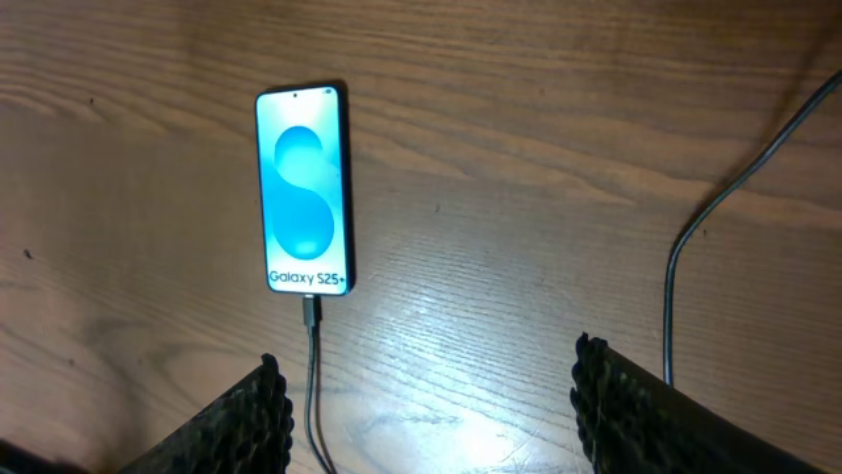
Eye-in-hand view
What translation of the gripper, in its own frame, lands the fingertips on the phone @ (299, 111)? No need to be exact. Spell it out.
Left nine centimetres, up two centimetres, forward twenty-five centimetres.
